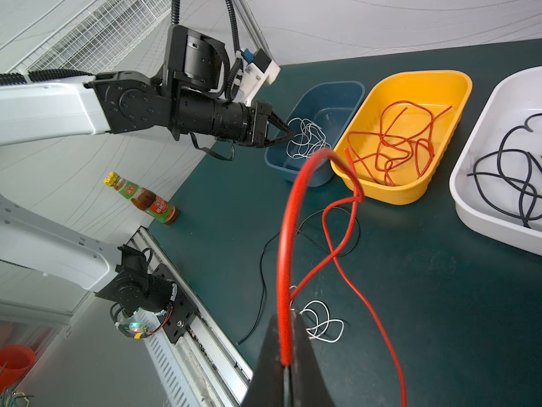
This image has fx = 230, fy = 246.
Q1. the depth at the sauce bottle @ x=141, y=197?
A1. Roughly 608 millimetres from the viewpoint.

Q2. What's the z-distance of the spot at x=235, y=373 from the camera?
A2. Close to 372 millimetres.

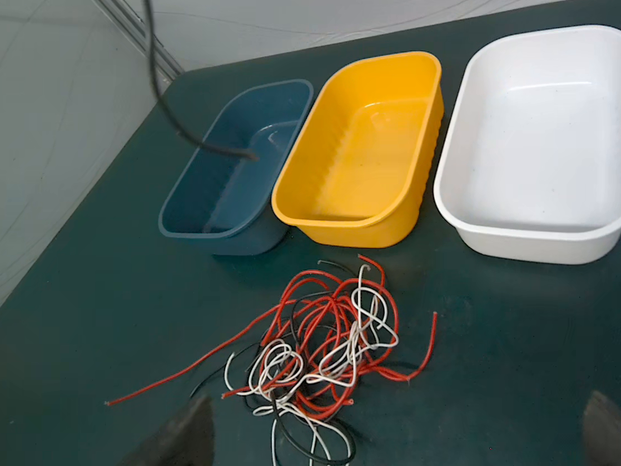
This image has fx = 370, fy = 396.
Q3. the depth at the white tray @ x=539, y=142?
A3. Roughly 354 millimetres from the viewpoint.

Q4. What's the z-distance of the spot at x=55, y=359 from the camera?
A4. Close to 583 millimetres.

